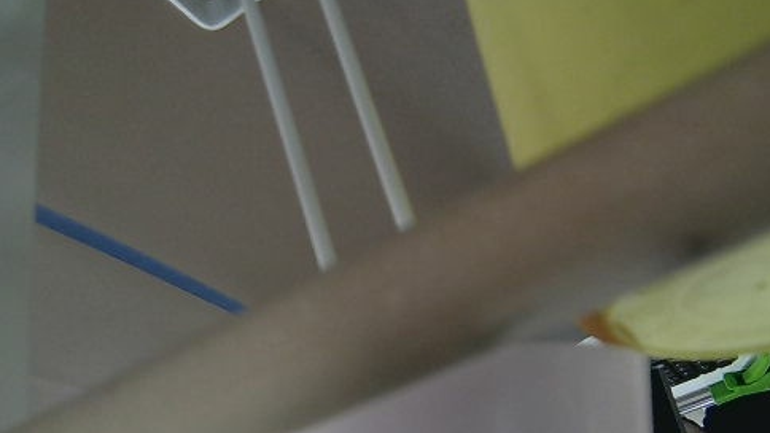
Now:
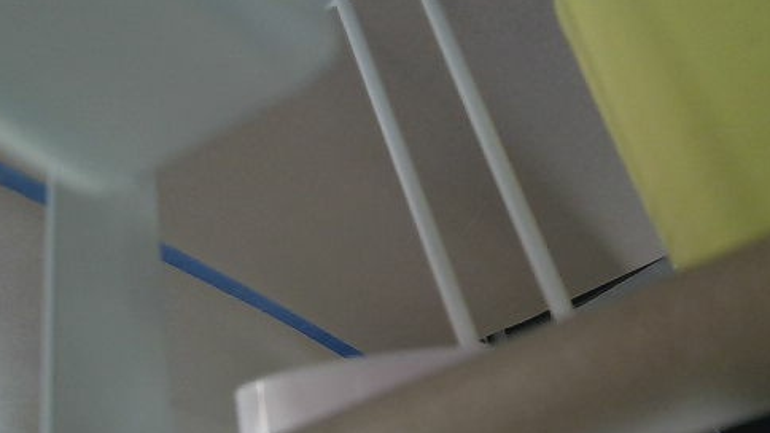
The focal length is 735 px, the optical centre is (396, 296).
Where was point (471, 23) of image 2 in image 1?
[401, 18]
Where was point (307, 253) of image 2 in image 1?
[261, 249]
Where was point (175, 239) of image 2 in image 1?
[126, 235]
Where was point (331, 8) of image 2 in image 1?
[258, 5]
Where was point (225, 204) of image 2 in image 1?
[172, 200]
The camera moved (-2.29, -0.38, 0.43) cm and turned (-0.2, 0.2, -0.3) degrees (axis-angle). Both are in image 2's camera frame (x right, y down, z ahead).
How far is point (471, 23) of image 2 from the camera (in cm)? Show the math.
In image 1: (401, 18)
Lens distortion: small
Corrected for the turn = (401, 18) rotated by (0.2, -0.2, 0.3) degrees = (400, 15)
Shift in x = 400 - 471 = -71 px
Pixels from centre = 400 - 396 = 4 px
Depth = (focal length * move right - pixels from centre * move ahead) / shift = (735 * (-2.29) - 4 * 0.43) / (-71) = (-1683.15 - 1.72) / (-71) = -1684.87 / (-71) = 23.7 cm
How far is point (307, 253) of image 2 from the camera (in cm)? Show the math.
In image 1: (261, 249)
Lens distortion: small
Corrected for the turn = (261, 249) rotated by (0.2, -0.2, 0.3) degrees = (259, 246)
Shift in x = 259 - 307 = -48 px
Pixels from centre = 259 - 396 = -137 px
Depth = (focal length * move right - pixels from centre * move ahead) / shift = (735 * (-2.29) - (-137) * 0.43) / (-48) = (-1683.15 - (-58.91)) / (-48) = -1624.24 / (-48) = 33.8 cm
